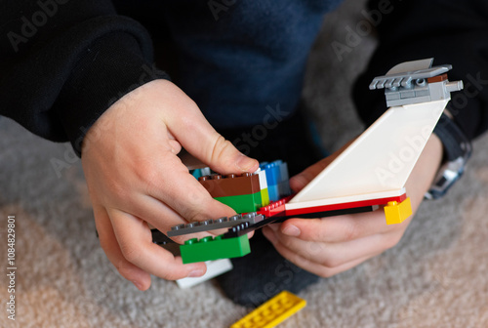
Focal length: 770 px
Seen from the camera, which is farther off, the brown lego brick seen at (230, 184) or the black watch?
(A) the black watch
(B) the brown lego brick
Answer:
(A) the black watch
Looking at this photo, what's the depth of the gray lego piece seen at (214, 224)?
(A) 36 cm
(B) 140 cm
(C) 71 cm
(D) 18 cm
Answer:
(A) 36 cm
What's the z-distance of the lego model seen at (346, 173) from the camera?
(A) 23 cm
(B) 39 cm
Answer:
(B) 39 cm
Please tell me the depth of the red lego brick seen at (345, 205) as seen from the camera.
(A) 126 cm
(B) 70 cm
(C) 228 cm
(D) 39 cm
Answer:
(D) 39 cm
